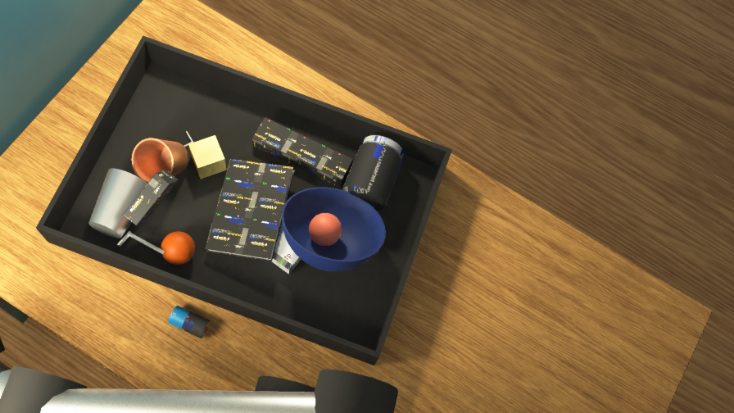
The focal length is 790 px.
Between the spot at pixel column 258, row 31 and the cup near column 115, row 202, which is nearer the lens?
The cup near column 115, row 202.
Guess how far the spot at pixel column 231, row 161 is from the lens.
1.4m.
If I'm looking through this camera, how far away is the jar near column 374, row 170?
1.4m.
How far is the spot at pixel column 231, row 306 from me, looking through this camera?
1.3m.
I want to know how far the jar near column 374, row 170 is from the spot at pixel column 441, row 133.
0.9m.
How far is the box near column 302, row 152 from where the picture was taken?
1.4m.
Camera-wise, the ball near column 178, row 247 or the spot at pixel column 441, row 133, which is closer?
The ball near column 178, row 247.
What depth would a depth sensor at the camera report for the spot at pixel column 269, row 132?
1.4m.
